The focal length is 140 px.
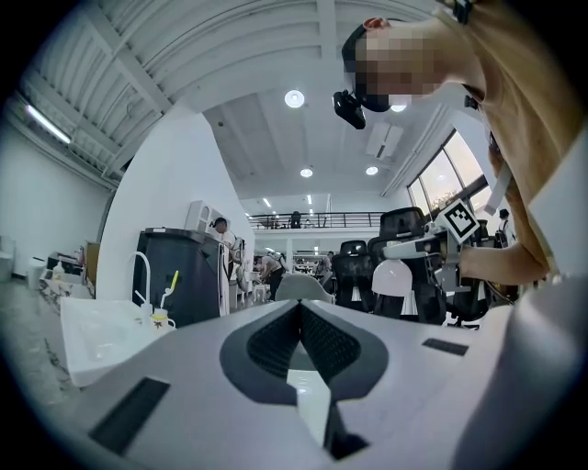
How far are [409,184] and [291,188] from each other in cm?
548.8

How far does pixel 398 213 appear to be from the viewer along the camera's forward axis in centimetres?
77.7

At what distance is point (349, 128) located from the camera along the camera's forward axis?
3.965m

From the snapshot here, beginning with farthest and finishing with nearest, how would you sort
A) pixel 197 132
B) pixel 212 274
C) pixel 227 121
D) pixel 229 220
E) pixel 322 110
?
pixel 227 121 → pixel 322 110 → pixel 229 220 → pixel 197 132 → pixel 212 274

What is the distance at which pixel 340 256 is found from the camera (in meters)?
1.528

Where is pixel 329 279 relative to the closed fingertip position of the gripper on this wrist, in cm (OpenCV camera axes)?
(39.4, 49.3, 144.1)

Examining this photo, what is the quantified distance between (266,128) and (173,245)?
17.709 feet

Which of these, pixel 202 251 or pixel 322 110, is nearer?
pixel 202 251

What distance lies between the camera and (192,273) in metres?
0.773

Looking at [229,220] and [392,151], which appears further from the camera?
[392,151]

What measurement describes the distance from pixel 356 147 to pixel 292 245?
4.893 m

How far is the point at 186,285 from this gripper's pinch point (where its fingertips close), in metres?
0.978

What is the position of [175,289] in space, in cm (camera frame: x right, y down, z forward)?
(-76.0, 36.1, 68.4)

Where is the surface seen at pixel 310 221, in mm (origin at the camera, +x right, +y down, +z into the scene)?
(719, -556, 6575)

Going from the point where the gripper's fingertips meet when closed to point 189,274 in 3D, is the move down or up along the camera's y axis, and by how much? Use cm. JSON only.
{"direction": "down", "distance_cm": 22.1}

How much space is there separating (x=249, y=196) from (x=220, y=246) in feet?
21.284

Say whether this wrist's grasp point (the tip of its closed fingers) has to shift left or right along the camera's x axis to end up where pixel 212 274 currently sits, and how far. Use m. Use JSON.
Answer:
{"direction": "left", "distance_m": 0.647}

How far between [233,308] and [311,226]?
16.577 ft

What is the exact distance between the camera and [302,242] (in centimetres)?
645.7

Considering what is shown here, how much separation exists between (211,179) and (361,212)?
5.945 meters

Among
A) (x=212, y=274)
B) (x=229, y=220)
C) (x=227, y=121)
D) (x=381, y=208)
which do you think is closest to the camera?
(x=212, y=274)

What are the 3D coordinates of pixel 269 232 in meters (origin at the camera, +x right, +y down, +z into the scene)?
(-1.202, -0.025, 6.440)

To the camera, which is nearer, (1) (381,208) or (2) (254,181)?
(1) (381,208)

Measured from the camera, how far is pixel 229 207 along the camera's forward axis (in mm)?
3272

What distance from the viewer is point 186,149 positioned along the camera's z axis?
181.3cm

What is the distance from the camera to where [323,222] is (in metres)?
6.540

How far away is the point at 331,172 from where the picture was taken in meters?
6.036
